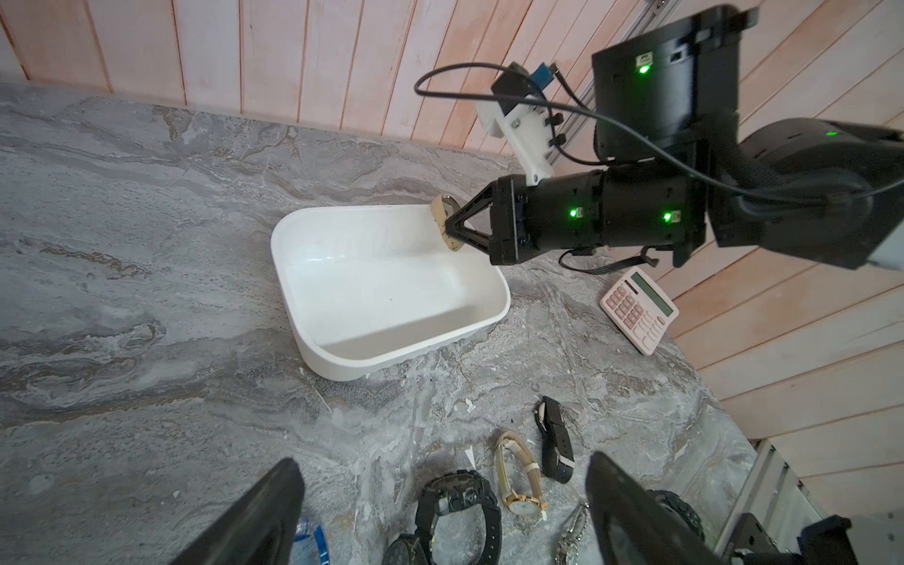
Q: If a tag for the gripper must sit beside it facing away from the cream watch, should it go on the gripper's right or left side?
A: left
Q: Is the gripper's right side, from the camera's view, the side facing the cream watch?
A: yes
